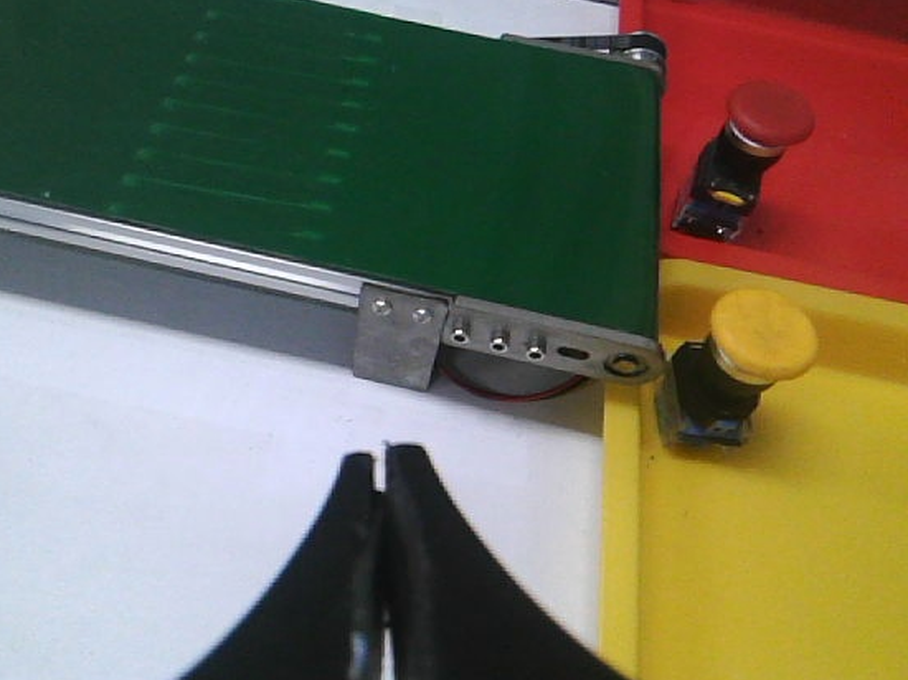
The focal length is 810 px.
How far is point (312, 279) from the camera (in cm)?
30.8
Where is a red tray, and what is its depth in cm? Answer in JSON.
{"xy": [742, 14], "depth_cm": 51.9}
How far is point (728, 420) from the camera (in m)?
0.322
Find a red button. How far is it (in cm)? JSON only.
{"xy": [771, 113], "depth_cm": 36.2}
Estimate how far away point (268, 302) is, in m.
0.378
